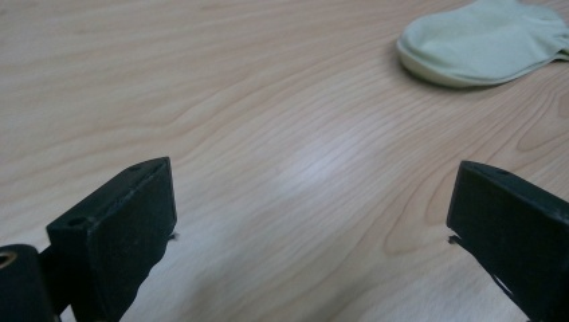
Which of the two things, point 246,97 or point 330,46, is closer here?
point 246,97

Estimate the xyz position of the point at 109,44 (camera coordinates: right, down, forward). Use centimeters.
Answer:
(-11.9, -7.9, 19.7)

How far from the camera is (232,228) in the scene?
127 mm

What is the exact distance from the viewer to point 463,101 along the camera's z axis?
0.194 m

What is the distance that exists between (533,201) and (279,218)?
0.089 m

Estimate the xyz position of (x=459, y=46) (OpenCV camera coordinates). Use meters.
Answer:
(0.138, -0.089, 0.225)

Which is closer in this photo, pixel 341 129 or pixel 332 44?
pixel 341 129

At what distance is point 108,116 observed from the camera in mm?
160

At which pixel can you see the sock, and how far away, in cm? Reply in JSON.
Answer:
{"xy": [483, 42], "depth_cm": 23.5}

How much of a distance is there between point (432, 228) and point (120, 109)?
0.575 feet

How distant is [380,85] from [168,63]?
14.2 centimetres

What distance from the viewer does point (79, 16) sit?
21.4 centimetres

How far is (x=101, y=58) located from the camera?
18.8 centimetres

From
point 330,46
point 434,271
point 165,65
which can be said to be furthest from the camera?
point 330,46

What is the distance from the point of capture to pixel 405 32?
0.669ft

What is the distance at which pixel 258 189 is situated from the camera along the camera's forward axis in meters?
0.139

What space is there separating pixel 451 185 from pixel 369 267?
6.7 centimetres

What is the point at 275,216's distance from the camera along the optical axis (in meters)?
0.131
